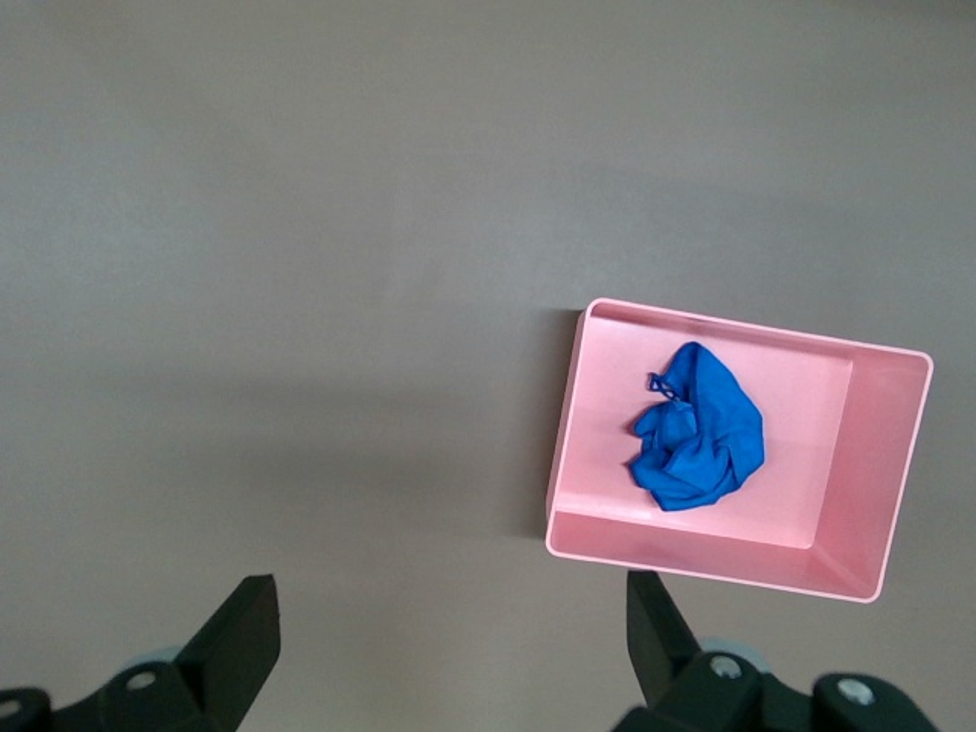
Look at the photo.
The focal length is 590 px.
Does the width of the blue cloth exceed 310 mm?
no
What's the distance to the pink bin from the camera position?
653 mm
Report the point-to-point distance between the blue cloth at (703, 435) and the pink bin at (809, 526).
180 mm
